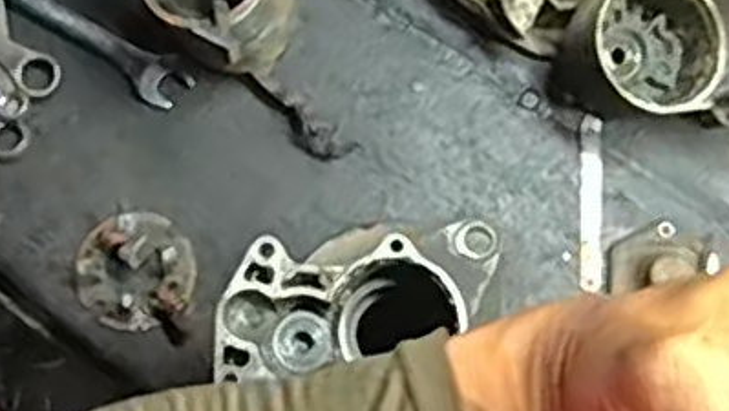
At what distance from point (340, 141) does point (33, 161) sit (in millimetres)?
199

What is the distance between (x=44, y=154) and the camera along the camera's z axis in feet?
2.22

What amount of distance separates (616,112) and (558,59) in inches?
1.95

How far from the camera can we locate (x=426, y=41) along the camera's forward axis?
0.69 m

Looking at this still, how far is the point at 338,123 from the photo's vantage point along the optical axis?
26.35 inches

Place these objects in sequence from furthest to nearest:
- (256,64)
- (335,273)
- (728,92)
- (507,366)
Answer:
(256,64)
(728,92)
(335,273)
(507,366)

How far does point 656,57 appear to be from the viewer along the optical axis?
0.64m

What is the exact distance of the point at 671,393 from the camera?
0.26 m

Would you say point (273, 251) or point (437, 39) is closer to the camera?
point (273, 251)

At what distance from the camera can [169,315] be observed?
63.5 centimetres

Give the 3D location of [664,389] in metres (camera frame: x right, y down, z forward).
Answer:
(0.073, 0.045, 0.263)

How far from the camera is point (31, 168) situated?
676mm

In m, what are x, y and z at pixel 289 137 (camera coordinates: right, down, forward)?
(-0.048, -0.043, 0.675)

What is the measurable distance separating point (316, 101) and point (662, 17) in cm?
21.8

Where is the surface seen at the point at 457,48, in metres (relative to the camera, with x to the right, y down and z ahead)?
(0.060, -0.102, 0.683)

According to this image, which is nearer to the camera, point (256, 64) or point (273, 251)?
point (273, 251)

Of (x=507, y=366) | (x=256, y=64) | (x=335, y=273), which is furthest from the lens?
(x=256, y=64)

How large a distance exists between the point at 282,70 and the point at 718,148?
0.28 meters

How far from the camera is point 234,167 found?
67.1 centimetres

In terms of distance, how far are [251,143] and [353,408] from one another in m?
0.35

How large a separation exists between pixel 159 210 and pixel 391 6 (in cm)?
20.1

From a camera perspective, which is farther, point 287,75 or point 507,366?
point 287,75

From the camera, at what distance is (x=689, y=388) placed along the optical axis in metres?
0.26
